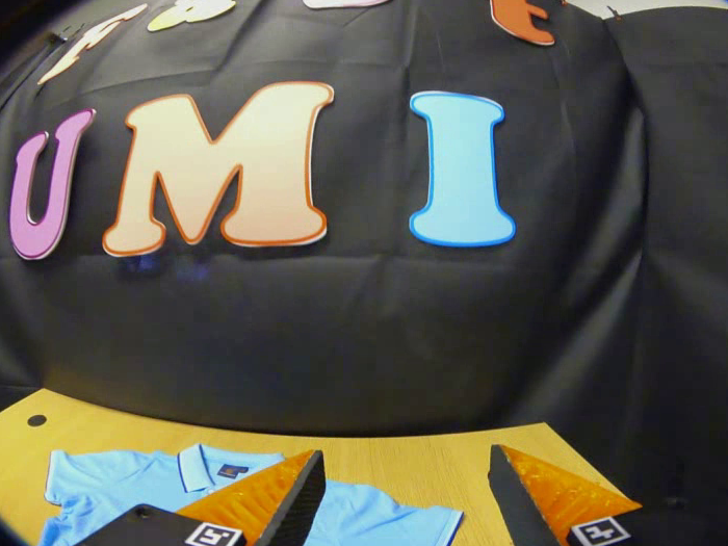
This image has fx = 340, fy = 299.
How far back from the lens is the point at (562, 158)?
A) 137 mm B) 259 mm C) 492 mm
C
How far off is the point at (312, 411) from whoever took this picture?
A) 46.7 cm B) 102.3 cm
A
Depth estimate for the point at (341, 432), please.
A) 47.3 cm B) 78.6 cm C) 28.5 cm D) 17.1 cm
A
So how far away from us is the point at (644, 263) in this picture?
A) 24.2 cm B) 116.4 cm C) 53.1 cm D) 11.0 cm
C
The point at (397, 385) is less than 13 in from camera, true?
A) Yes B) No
B
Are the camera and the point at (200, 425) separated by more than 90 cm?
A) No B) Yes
A
